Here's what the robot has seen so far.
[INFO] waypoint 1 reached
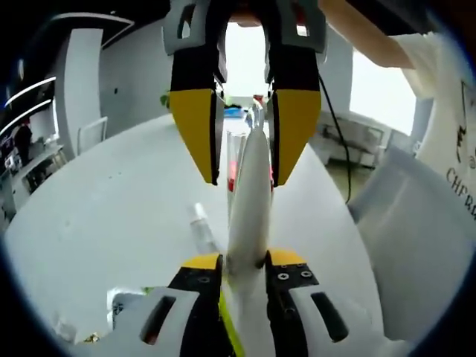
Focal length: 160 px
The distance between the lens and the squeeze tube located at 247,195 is 7 cm.
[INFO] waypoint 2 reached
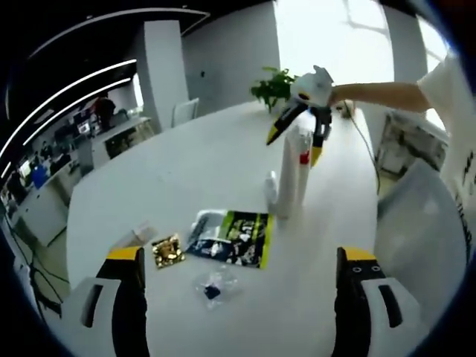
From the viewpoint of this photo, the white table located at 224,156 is 55 cm away.
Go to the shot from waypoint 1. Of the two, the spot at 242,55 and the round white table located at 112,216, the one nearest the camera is the round white table located at 112,216.
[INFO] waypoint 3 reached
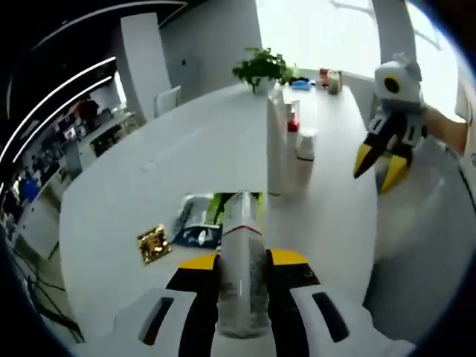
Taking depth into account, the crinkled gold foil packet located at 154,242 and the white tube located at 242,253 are 22 cm apart.
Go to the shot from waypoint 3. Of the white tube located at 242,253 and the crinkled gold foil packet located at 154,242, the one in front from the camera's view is the white tube.
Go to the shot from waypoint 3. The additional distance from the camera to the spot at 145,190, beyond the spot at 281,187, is 12 cm.
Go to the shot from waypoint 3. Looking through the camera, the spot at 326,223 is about 22 cm away.
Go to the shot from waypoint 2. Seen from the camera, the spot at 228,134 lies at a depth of 74 cm.
